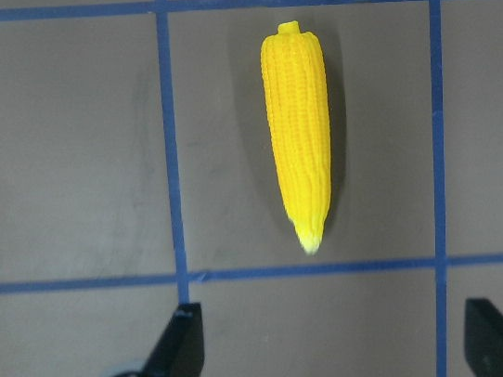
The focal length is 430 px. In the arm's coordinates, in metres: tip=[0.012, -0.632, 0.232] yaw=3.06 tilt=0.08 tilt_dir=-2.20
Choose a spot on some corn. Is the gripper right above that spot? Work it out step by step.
Corn: at (293, 74)
Going straight down, the gripper lands at: (305, 218)
Offset right in the image ≈ -0.008 m
Offset up in the image ≈ 0.115 m
Image right, in the arm's axes = (cos(yaw), sin(yaw)) = (cos(3.06), sin(3.06)) = (-0.997, 0.082)
Image up, in the arm's axes = (-sin(yaw), cos(yaw)) = (-0.082, -0.997)
Move = offset right * image right + offset up * image up = -0.008 * (-0.997, 0.082) + 0.115 * (-0.082, -0.997) = (-0.001, -0.115) m
Target = tip + move = (0.012, -0.632) + (-0.001, -0.115) = (0.011, -0.747) m
Distance to move = sqrt((-0.001)^2 + (-0.115)^2) = 0.115 m
Lined up (within 0.02 m)? 0.115 >= 0.02, so no
